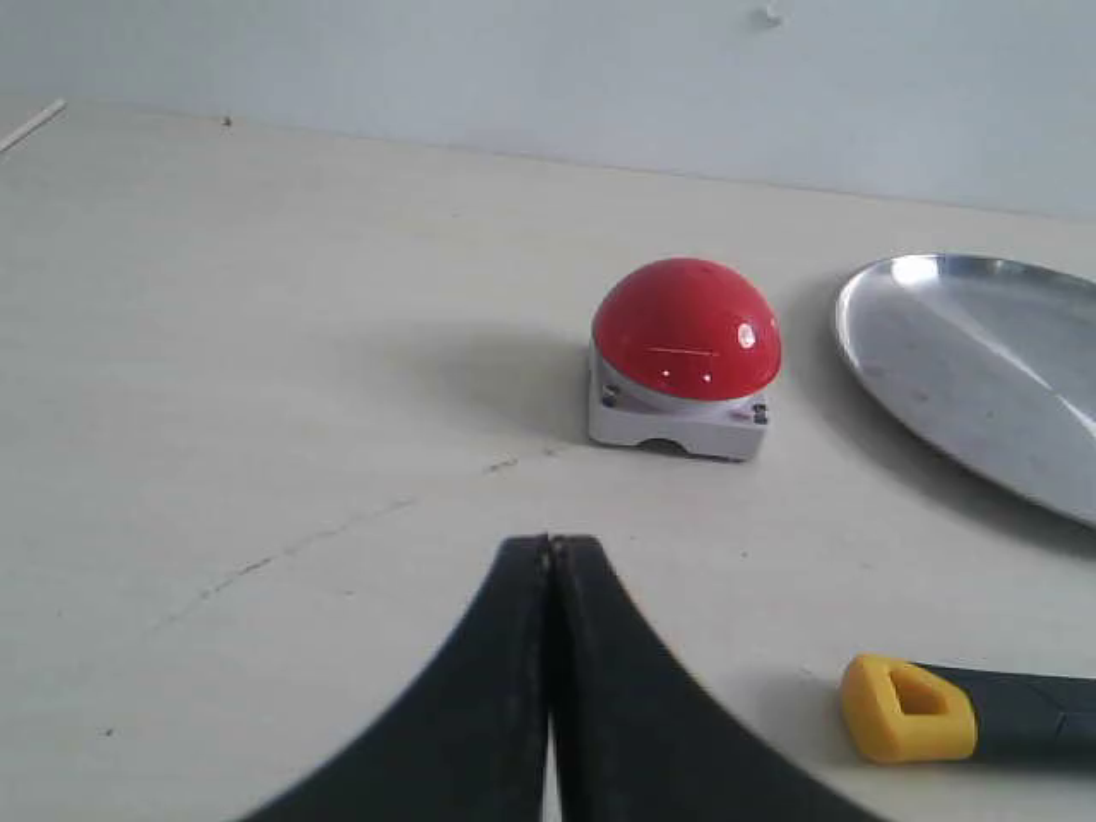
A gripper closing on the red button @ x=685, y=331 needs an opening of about 9 centimetres.
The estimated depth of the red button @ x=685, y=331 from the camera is 38 centimetres.
